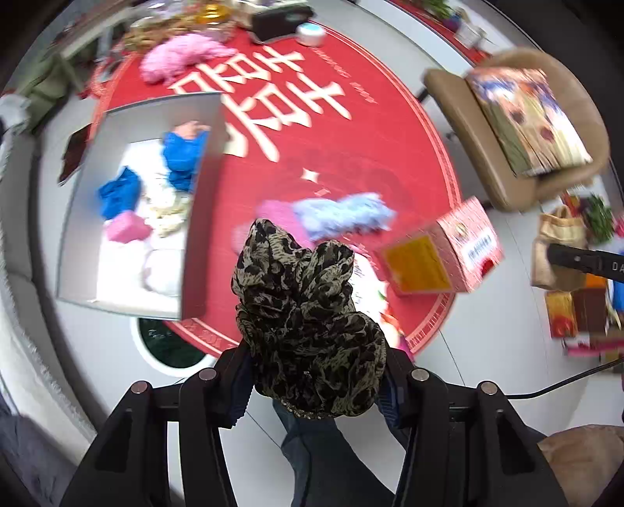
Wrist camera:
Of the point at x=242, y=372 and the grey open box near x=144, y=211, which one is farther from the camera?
grey open box near x=144, y=211
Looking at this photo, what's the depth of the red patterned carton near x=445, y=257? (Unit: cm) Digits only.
21.2
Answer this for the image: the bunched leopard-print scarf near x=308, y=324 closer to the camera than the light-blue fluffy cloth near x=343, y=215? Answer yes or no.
Yes
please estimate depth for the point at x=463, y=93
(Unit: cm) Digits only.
46.9
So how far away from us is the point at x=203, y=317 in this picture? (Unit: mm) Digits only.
292
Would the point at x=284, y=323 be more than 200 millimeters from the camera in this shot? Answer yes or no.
No
